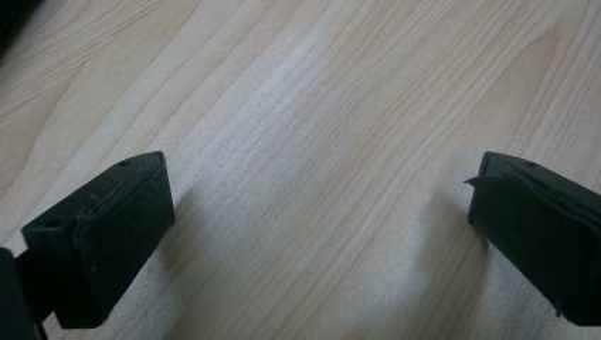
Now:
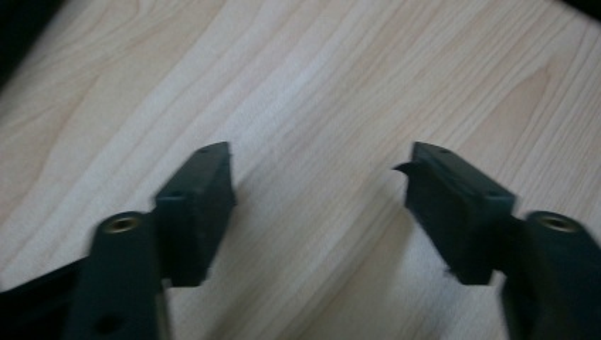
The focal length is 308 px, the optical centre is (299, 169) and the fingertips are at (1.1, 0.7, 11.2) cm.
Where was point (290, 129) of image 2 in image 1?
[283, 109]
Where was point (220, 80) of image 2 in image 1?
[211, 59]
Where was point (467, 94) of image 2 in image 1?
[472, 59]
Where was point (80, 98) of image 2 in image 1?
[66, 85]
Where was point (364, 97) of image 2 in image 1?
[364, 68]
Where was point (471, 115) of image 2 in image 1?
[478, 80]
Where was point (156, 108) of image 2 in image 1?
[146, 91]
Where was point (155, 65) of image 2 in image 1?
[144, 49]
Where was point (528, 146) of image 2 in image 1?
[541, 108]
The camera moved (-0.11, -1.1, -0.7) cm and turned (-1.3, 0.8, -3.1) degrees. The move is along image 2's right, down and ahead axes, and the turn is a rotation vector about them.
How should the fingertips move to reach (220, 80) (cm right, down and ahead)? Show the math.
Same point in image 1: (211, 59)
Lens distortion: small
Without the rotation = (211, 59) rotated by (1.3, -0.8, 3.1) degrees = (212, 46)
Shift in y = 46 − 80 = -34 px
Pixels from centre = 46 − 169 = -123 px
Depth = (focal length × move down − pixels from centre × move ahead) ÷ shift = (308 × (-1.1) − (-123) × (-0.7)) ÷ (-34) = (-338.8 − 86.1) ÷ (-34) = -424.9 ÷ (-34) = 12.5 cm
Right of the camera = (x − centre x) × depth ÷ focal length = (220 − 299) × 12.5 ÷ 308 = -3.2 cm
Down from the camera = (y − centre y) × depth ÷ focal length = (80 − 169) × 12.5 ÷ 308 = -3.6 cm
From the fingertips = (right, down, depth) − fingertips = (-3.2, -3.6, 12.5) − (1.1, 0.7, 11.2) = (-4.3, -4.3, 1.3) cm
Is that point where the fingertips would close? no
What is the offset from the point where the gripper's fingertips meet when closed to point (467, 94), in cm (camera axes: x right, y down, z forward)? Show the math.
Same point in image 1: (472, 59)
Lens distortion: small
Without the rotation = (472, 59) rotated by (1.3, -0.8, 3.1) degrees = (474, 61)
Shift in y = 61 − 94 = -33 px
Pixels from centre = 61 − 169 = -108 px
Depth = (focal length × move down − pixels from centre × move ahead) ÷ shift = (308 × (-1.1) − (-108) × (-0.7)) ÷ (-33) = (-338.8 − 75.6) ÷ (-33) = -414.4 ÷ (-33) = 12.6 cm
Right of the camera = (x − centre x) × depth ÷ focal length = (467 − 299) × 12.6 ÷ 308 = 6.9 cm
Down from the camera = (y − centre y) × depth ÷ focal length = (94 − 169) × 12.6 ÷ 308 = -3.1 cm
From the fingertips = (right, down, depth) − fingertips = (6.9, -3.1, 12.6) − (1.1, 0.7, 11.2) = (5.8, -3.8, 1.4) cm
Is that point where the fingertips would close? no
